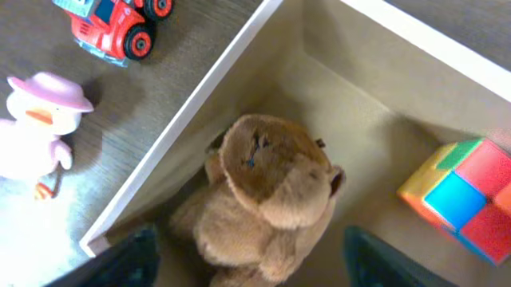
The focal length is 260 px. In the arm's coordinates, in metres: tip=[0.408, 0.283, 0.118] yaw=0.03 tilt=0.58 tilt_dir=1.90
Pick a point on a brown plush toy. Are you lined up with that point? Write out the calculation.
Brown plush toy: pixel (254, 219)
Where the gripper would land: (267, 219)
Offset right in the image ≈ -0.009 m
Offset up in the image ≈ -0.002 m
Image right, in the arm's axes = (cos(yaw), sin(yaw)) = (cos(0.03), sin(0.03)) = (1.000, 0.030)
Image up, in the arm's axes = (-sin(yaw), cos(yaw)) = (-0.030, 1.000)
Move = offset right · image right + offset up · image up = -0.009 · (1.000, 0.030) + (-0.002) · (-0.030, 1.000) = (-0.009, -0.002) m
Target = tip + move = (0.408, 0.283) + (-0.009, -0.002) = (0.399, 0.281) m
Length of the move = √((-0.009)² + (-0.002)²) = 0.009 m
Lined up (within 0.02 m)? 0.009 < 0.02, so yes
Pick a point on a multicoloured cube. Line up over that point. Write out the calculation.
Multicoloured cube: pixel (457, 190)
Where the gripper would land: (267, 219)
Offset right in the image ≈ 0.105 m
Offset up in the image ≈ 0.014 m
Image right, in the arm's axes = (cos(yaw), sin(yaw)) = (cos(0.03), sin(0.03)) = (1.000, 0.030)
Image up, in the arm's axes = (-sin(yaw), cos(yaw)) = (-0.030, 1.000)
Move = offset right · image right + offset up · image up = 0.105 · (1.000, 0.030) + 0.014 · (-0.030, 1.000) = (0.105, 0.017) m
Target = tip + move = (0.408, 0.283) + (0.105, 0.017) = (0.513, 0.300) m
Length of the move = √(0.105² + 0.017²) = 0.106 m
Already lined up (within 0.02 m)? 0.106 ≥ 0.02, so no
